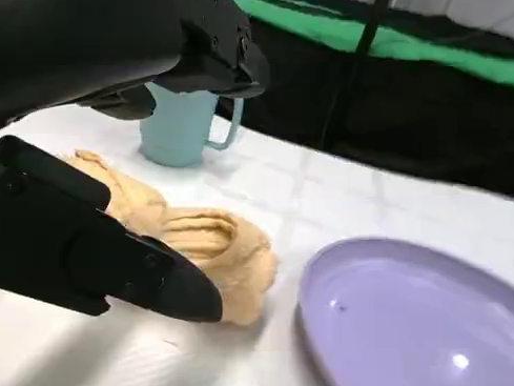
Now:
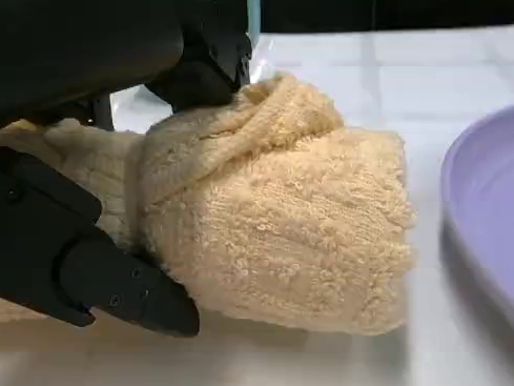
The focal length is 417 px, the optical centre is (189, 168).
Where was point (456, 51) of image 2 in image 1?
[359, 183]
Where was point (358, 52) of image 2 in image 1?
[297, 162]
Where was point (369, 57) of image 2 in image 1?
[302, 169]
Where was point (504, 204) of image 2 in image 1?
[336, 292]
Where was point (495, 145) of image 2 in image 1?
[343, 258]
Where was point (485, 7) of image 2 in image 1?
[405, 143]
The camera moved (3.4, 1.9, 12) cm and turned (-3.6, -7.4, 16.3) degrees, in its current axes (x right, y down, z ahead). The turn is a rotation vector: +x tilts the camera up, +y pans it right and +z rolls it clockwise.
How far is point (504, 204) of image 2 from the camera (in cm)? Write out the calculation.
Match in image 1: (336, 292)
Lens distortion: too large to triangulate
Estimated depth ≈ 16.7 cm
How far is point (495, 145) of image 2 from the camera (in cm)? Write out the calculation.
Match in image 1: (343, 258)
Lens distortion: too large to triangulate
Estimated depth ≈ 18.2 cm
